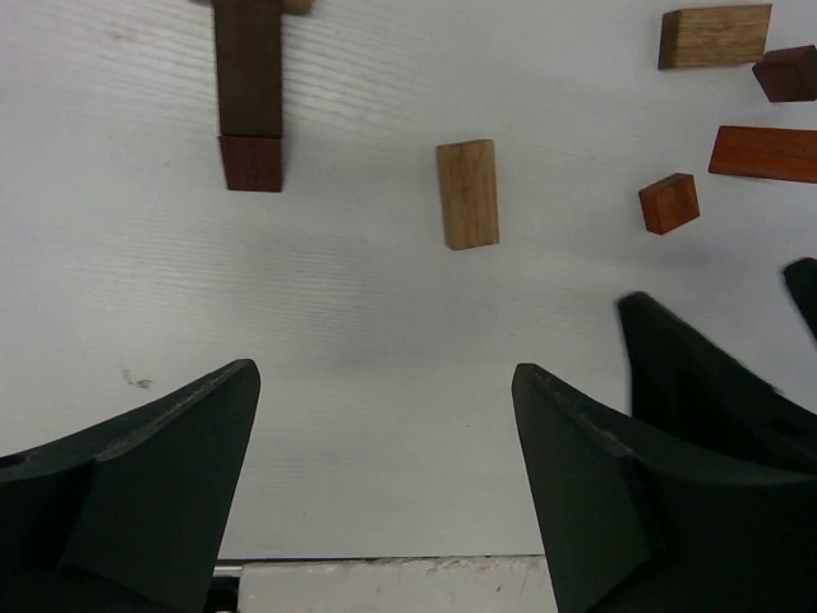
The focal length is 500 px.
<question>Can you tell which is nearer the fingertips, the reddish-brown block located at (x=670, y=198) or the dark brown block located at (x=787, y=70)?</question>
<answer>reddish-brown block</answer>
